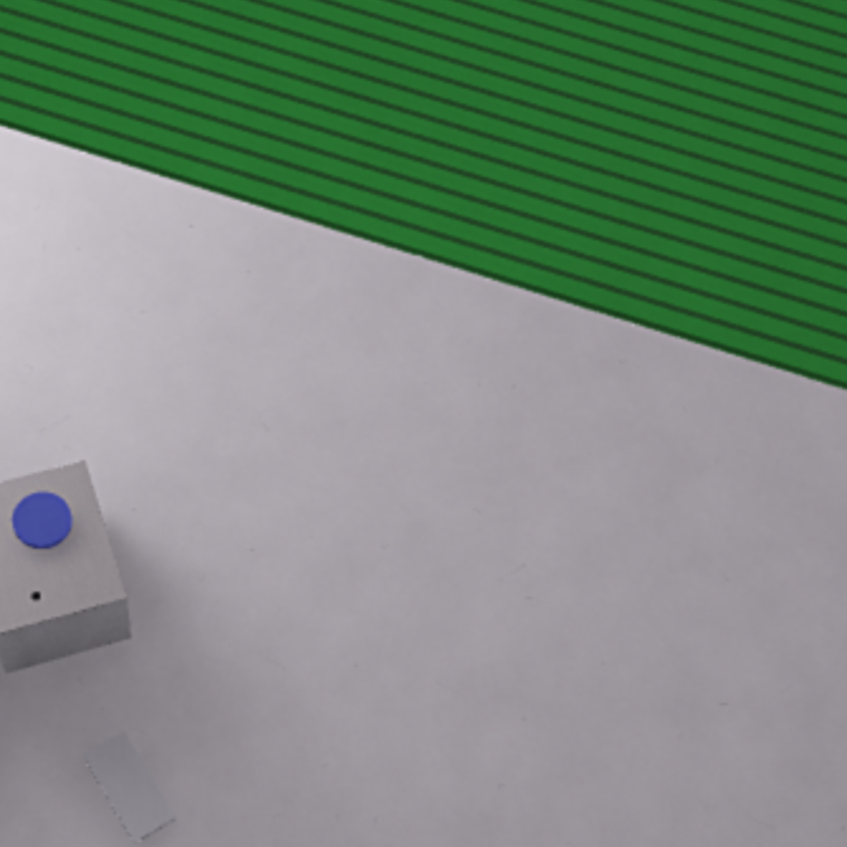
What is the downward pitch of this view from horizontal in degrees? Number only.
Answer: 62
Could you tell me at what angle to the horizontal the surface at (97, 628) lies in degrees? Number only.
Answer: 90
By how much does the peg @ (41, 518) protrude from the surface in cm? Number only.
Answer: 0.6
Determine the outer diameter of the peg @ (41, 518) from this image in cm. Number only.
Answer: 3.9
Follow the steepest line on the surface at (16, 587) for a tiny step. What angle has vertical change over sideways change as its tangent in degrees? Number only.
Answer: 1
